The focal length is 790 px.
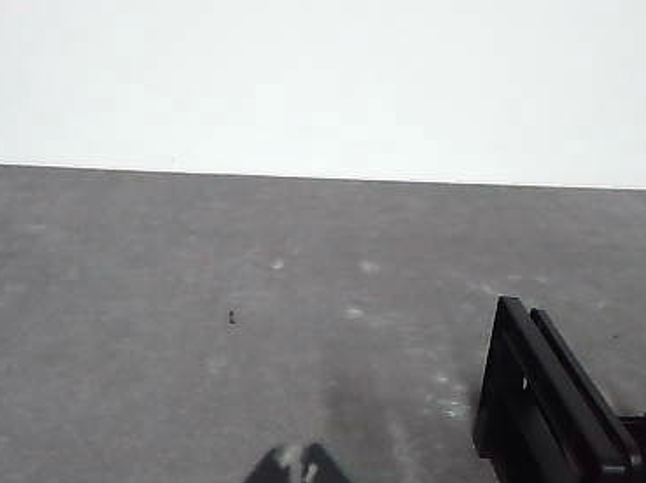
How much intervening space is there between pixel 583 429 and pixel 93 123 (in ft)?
1.911

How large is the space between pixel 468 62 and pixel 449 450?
441 millimetres

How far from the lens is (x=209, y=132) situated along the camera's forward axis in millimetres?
739

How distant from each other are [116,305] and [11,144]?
32.3 cm

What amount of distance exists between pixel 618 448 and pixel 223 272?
338 millimetres

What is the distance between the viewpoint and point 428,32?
2.339 feet

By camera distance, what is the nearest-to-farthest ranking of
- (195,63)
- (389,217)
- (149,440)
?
(149,440)
(389,217)
(195,63)

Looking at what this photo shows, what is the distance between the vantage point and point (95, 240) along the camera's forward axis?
583 mm

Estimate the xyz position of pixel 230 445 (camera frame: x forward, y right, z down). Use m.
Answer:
(0.366, -0.043, 0.096)

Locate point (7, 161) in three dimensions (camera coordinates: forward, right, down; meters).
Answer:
(0.742, -0.295, -0.075)

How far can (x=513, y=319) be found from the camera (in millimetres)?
335

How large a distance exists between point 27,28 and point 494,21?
408 mm

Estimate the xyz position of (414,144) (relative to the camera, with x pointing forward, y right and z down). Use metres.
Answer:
(0.750, 0.085, -0.090)

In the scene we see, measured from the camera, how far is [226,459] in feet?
1.169

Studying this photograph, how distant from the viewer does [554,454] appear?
0.292 metres

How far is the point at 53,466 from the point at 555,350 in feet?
0.721

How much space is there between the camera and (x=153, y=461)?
351 millimetres

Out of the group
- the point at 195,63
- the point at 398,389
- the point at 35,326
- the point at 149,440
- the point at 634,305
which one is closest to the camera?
the point at 149,440

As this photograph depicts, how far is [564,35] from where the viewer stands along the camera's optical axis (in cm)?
71.9

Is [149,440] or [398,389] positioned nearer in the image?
[149,440]

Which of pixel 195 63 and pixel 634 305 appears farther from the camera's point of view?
pixel 195 63

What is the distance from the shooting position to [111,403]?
1.281 feet

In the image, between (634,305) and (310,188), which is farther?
(310,188)
